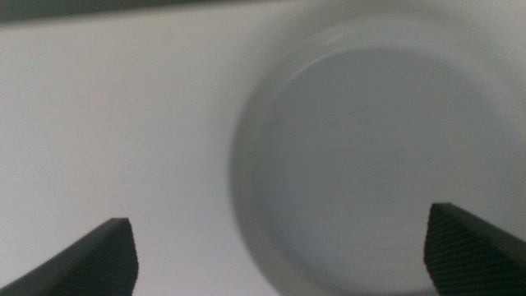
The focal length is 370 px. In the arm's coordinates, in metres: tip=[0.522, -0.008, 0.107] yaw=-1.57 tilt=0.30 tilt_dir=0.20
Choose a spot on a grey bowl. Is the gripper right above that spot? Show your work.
Grey bowl: at (371, 172)
Going straight down, the gripper lands at: (283, 180)
Error right in the picture ≈ 0.052 m
Error up in the picture ≈ 0.003 m
Picture right, in the arm's axes = (cos(yaw), sin(yaw)) = (cos(-1.57), sin(-1.57)) = (0.001, -1.000)
Picture up, in the arm's axes = (-sin(yaw), cos(yaw)) = (1.000, 0.001)
Move = error right · picture right + error up · picture up = 0.052 · (0.001, -1.000) + 0.003 · (1.000, 0.001) = (0.003, -0.052) m
Goal = tip + move = (0.522, -0.008) + (0.003, -0.052) = (0.525, -0.060) m
Distance to move = √(0.003² + (-0.052)²) = 0.052 m
Lined up (within 0.02 m)? 0.052 ≥ 0.02, so no
